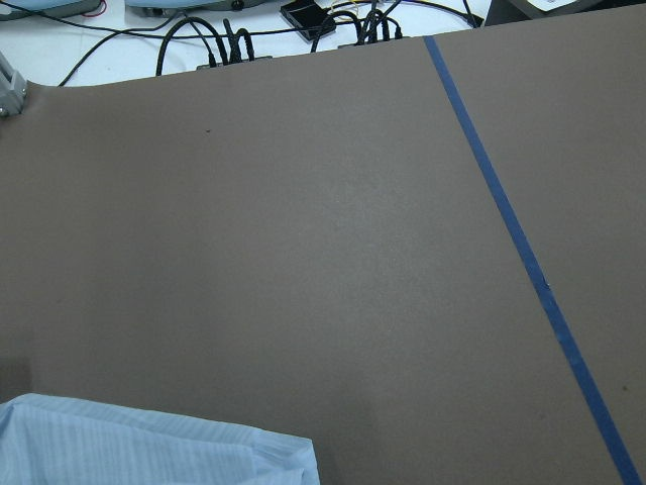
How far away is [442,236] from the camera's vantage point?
338 mm

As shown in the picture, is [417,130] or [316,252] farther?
[417,130]

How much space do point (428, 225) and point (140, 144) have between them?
245 mm

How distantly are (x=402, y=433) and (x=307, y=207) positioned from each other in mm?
171

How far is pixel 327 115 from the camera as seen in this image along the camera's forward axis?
402 mm

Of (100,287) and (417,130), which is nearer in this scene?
(100,287)

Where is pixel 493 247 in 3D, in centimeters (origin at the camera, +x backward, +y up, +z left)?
(-33.3, -0.4, -12.0)

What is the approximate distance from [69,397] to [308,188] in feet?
0.702

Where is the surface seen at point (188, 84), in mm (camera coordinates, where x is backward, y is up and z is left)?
(-426, 143, 124)

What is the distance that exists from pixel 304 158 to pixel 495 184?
0.496 feet

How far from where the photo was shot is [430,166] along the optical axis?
1.219 feet

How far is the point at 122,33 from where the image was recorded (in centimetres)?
62.9

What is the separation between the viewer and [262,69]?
0.434 m

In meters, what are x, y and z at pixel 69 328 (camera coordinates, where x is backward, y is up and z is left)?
(-0.310, -0.059, 0.170)

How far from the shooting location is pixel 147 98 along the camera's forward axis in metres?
0.418

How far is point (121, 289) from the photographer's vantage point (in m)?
0.324

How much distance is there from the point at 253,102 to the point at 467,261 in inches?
9.01

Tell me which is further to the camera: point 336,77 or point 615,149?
point 336,77

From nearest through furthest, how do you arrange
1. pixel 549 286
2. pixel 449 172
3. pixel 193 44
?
pixel 549 286 → pixel 449 172 → pixel 193 44

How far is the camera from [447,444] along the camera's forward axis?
10.56 inches

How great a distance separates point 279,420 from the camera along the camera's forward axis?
27.7 centimetres

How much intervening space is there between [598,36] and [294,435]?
1.483ft

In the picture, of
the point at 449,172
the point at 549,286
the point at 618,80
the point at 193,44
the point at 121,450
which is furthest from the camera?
the point at 193,44
